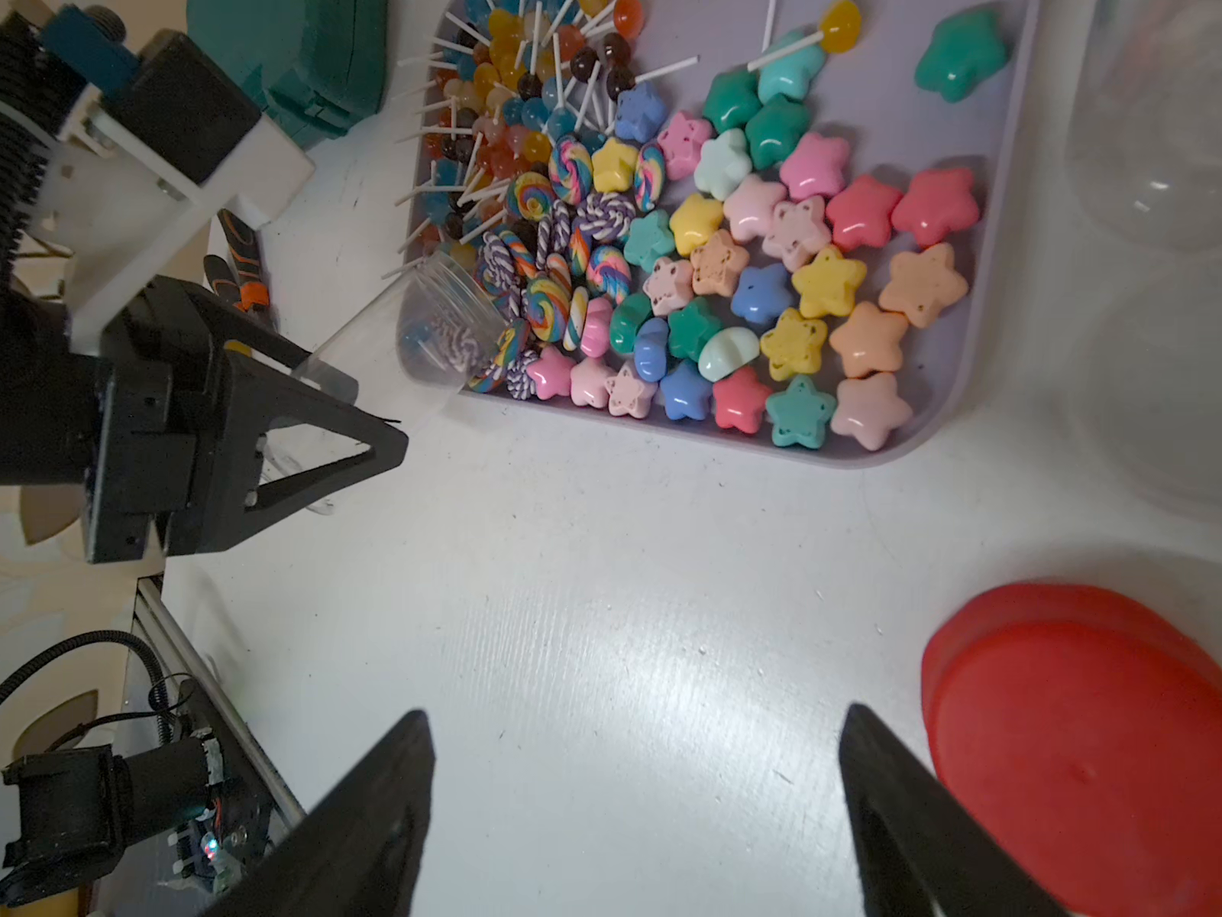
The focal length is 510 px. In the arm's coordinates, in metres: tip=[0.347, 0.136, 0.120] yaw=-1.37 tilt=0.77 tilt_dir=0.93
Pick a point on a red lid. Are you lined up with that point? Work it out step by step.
Red lid: at (1101, 746)
Spot straight below the gripper: (792, 620)
Error right in the picture ≈ 0.079 m
Error up in the picture ≈ -0.011 m
Picture right, in the arm's axes = (cos(yaw), sin(yaw)) = (cos(-1.37), sin(-1.37)) = (0.199, -0.980)
Picture up, in the arm's axes = (-sin(yaw), cos(yaw)) = (0.980, 0.199)
Move = error right × picture right + error up × picture up = 0.079 × (0.199, -0.980) + (-0.011) × (0.980, 0.199) = (0.005, -0.080) m
Goal = tip + move = (0.347, 0.136) + (0.005, -0.080) = (0.352, 0.056) m
Length of the move = √(0.005² + (-0.080)²) = 0.080 m
Lined up (within 0.02 m)? 0.080 ≥ 0.02, so no
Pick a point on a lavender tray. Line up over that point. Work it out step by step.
Lavender tray: at (990, 159)
Spot straight below the gripper: (792, 620)
Error right in the picture ≈ 0.065 m
Error up in the picture ≈ 0.141 m
Picture right, in the arm's axes = (cos(yaw), sin(yaw)) = (cos(-1.37), sin(-1.37)) = (0.199, -0.980)
Picture up, in the arm's axes = (-sin(yaw), cos(yaw)) = (0.980, 0.199)
Move = error right × picture right + error up × picture up = 0.065 × (0.199, -0.980) + 0.141 × (0.980, 0.199) = (0.151, -0.036) m
Goal = tip + move = (0.347, 0.136) + (0.151, -0.036) = (0.498, 0.100) m
Length of the move = √(0.151² + (-0.036)²) = 0.155 m
Lined up before moving (within 0.02 m)? 0.155 ≥ 0.02, so no
